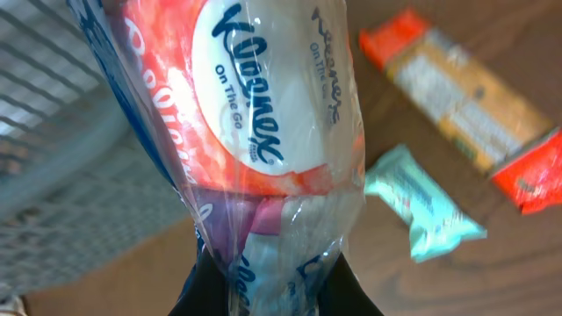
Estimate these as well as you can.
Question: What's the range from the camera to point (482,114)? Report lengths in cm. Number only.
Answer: 32.4

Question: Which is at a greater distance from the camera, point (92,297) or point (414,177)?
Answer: point (92,297)

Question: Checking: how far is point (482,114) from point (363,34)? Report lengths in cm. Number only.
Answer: 18.7

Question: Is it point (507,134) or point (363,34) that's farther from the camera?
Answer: point (363,34)

